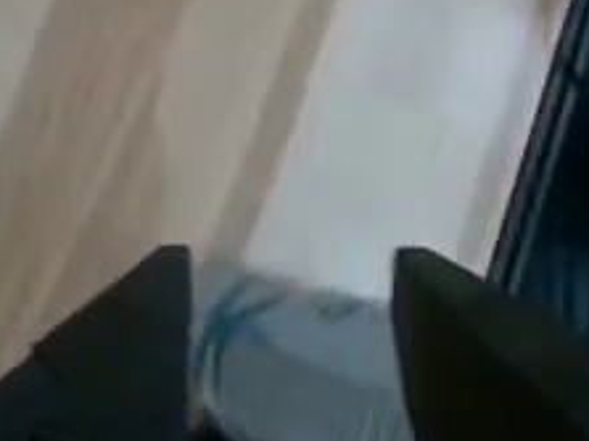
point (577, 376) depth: 2.9 inches
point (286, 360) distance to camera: 9.6 inches
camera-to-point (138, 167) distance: 11.7 inches
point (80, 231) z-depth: 11.3 inches
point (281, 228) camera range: 13.2 inches
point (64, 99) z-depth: 10.9 inches
